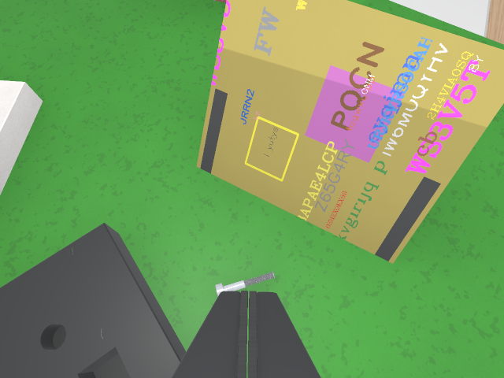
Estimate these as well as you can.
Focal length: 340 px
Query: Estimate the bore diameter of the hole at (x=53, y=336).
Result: Approx. 0.9 cm.
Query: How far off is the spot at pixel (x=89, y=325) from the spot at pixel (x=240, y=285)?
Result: Approx. 5.5 cm.
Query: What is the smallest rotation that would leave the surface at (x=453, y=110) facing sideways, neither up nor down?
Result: Approx. 35 degrees.
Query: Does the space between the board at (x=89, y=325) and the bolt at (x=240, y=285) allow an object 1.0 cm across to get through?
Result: Yes.
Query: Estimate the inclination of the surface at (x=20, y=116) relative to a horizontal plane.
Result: Approx. 90 degrees.
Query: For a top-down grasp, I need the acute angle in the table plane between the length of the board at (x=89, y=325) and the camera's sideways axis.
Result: Approx. 54 degrees.
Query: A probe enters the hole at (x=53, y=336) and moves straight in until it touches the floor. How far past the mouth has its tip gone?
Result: Approx. 0.7 cm.
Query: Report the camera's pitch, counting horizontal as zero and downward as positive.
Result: Approx. 65 degrees.
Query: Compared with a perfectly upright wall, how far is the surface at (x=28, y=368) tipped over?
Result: Approx. 90 degrees.
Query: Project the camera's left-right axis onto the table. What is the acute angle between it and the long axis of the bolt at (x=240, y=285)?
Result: Approx. 17 degrees.
